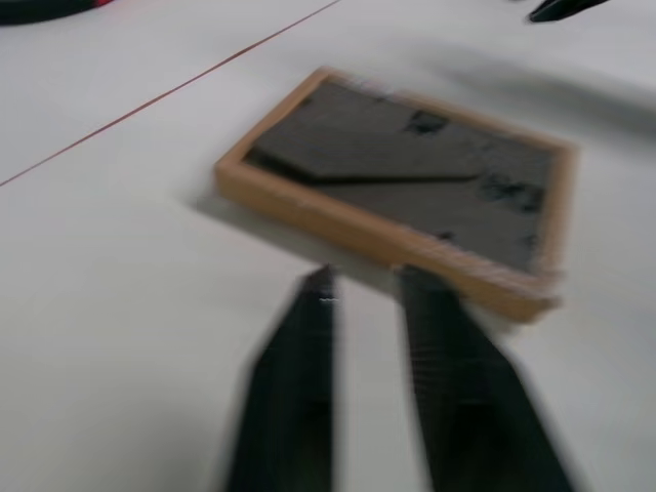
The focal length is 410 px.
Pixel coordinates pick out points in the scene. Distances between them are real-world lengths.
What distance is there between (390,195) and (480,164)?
57 mm

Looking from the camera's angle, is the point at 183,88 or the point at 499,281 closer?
the point at 499,281

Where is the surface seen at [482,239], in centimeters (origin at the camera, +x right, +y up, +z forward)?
(6.7, 0.4, 17.6)

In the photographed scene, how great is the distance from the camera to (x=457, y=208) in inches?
7.31

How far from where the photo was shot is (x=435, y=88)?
292 millimetres

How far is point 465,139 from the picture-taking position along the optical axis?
219 millimetres

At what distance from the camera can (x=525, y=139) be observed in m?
0.225

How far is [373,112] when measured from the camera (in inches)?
8.92

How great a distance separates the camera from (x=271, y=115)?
218mm

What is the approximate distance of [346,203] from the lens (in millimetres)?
181

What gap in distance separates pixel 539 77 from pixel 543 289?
9.26 inches

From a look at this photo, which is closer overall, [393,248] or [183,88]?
[393,248]

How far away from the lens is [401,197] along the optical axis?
0.187 m

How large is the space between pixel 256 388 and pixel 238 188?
14.1cm

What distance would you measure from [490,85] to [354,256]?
0.201 metres

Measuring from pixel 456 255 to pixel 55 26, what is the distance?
33.1 cm

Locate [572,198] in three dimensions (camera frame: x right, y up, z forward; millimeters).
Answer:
(144, 29, 237)

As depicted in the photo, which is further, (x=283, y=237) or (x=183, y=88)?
(x=183, y=88)

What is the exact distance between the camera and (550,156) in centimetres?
21.8

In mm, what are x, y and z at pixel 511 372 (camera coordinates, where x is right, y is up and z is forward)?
(30, -21, 66)

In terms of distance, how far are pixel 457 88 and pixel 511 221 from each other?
153 millimetres
